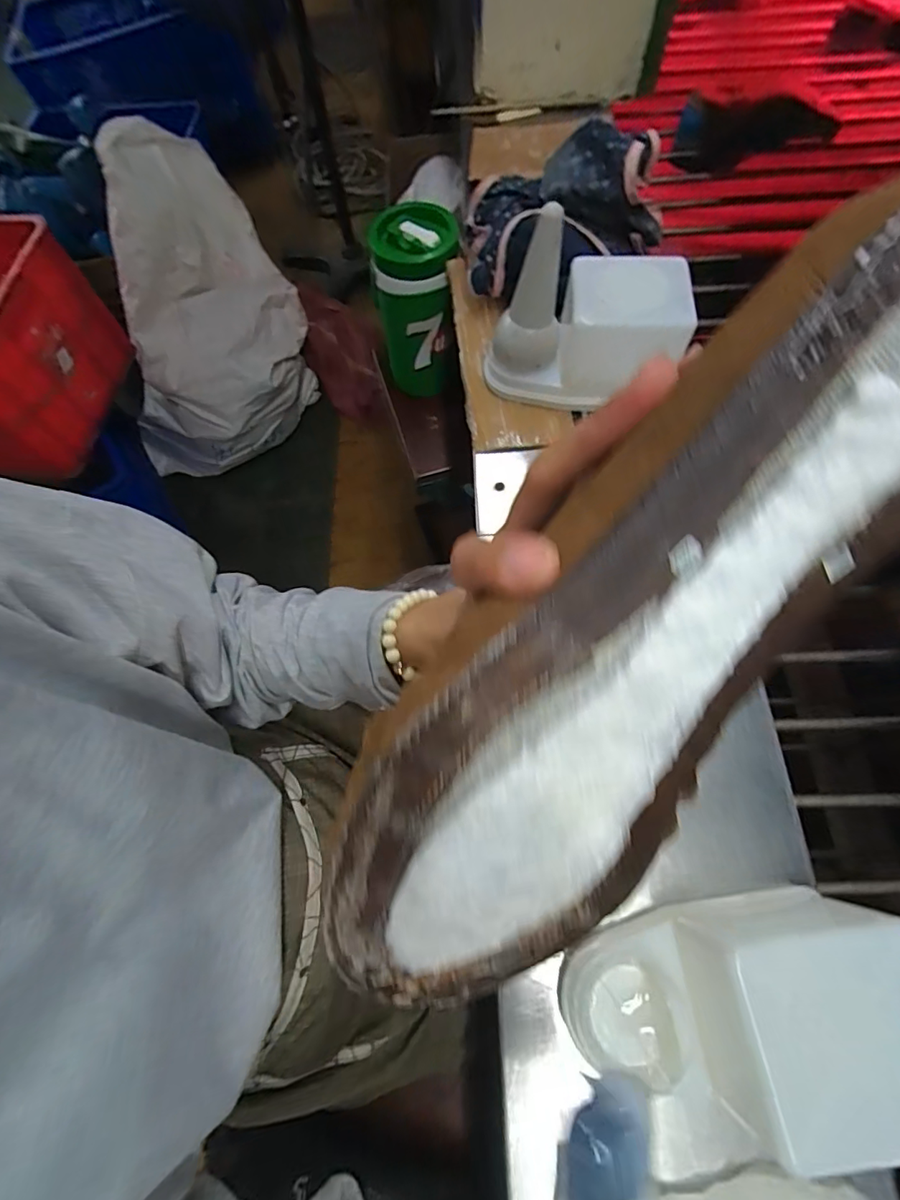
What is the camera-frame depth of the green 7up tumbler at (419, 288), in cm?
75.5
